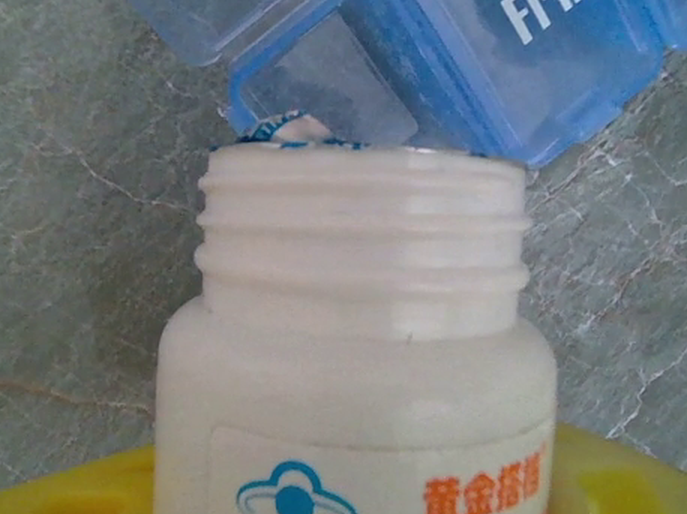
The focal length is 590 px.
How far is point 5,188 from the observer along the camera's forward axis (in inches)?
3.75

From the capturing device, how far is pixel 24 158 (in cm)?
9.4

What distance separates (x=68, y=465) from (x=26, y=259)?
44 mm

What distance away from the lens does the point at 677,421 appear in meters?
0.147

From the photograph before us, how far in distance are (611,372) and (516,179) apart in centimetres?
9.3

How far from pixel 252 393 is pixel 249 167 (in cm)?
2.1

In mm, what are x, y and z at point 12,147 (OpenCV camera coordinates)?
(-54, -18, 93)

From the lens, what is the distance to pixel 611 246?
12.4 centimetres

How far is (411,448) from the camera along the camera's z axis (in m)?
0.052

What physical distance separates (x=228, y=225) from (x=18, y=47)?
57 millimetres

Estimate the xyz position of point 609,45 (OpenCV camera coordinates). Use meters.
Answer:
(0.039, -0.031, 0.085)

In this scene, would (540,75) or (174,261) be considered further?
(174,261)

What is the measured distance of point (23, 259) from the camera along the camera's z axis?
10.0 centimetres

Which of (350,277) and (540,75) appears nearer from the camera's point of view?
(350,277)

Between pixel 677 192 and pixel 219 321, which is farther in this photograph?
pixel 677 192

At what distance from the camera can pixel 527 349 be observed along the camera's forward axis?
0.061 metres

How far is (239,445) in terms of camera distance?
0.054 m
